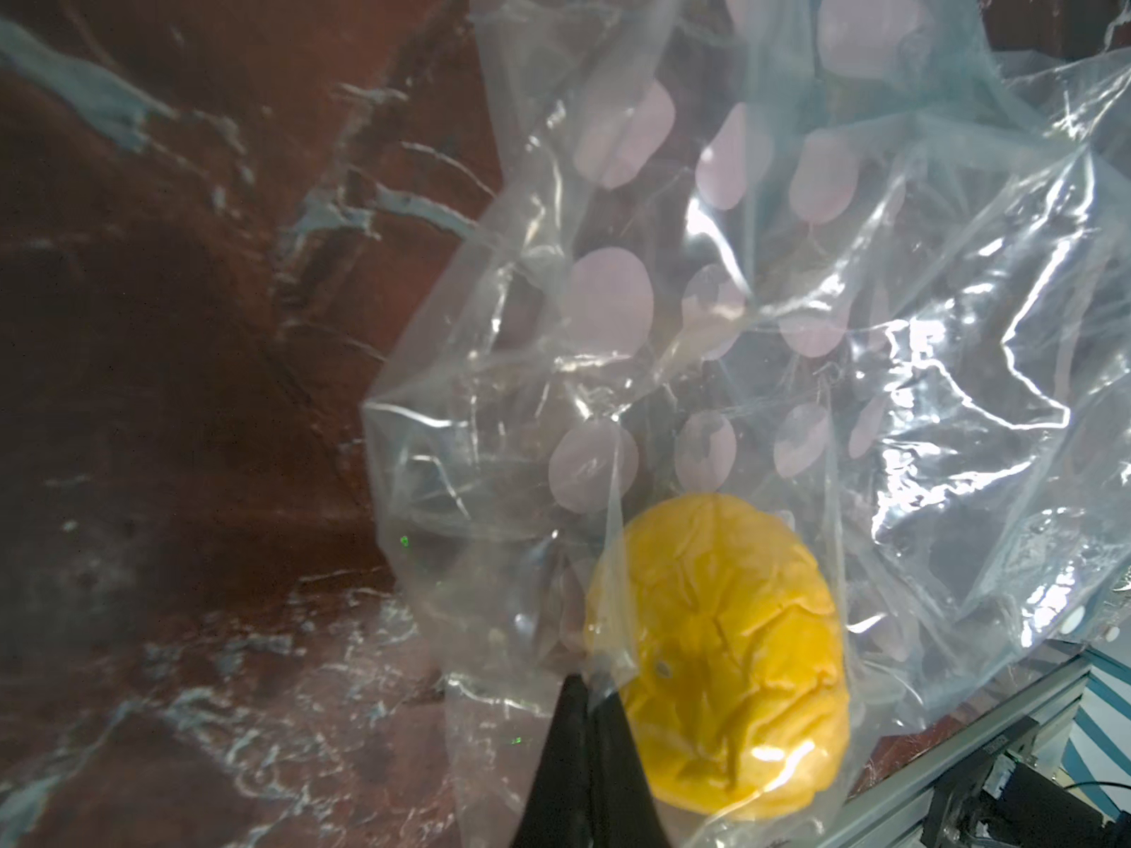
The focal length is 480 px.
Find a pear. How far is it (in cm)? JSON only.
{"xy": [724, 661], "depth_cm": 10.0}
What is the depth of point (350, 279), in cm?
9.4
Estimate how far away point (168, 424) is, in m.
0.08
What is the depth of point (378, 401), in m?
0.10
